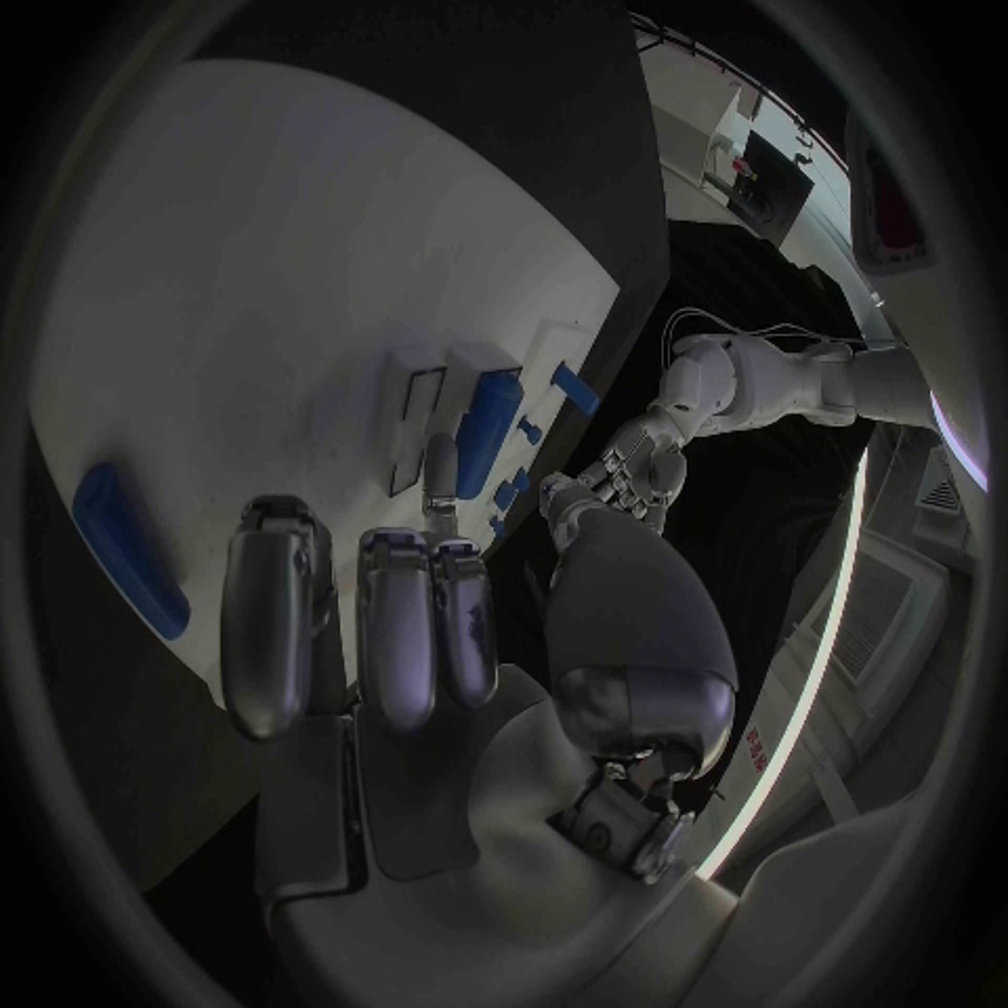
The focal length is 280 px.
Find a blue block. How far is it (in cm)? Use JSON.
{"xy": [488, 431], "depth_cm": 13.2}
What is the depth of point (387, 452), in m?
0.11
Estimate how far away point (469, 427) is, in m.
0.13
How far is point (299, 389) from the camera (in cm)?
7.1
